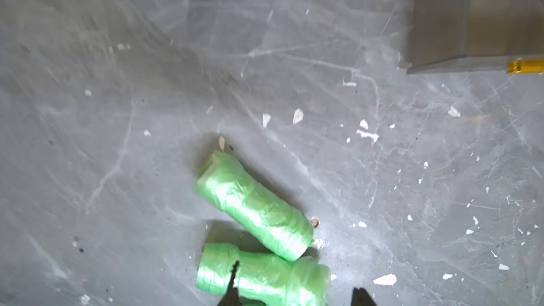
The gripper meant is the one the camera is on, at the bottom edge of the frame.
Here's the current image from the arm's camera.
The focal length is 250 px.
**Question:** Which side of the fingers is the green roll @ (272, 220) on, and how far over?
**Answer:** 1.7 centimeters left.

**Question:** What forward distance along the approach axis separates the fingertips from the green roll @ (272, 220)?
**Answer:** 9.8 centimeters.

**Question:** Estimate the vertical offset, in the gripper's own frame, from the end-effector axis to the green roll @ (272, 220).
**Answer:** 4.3 centimeters down.

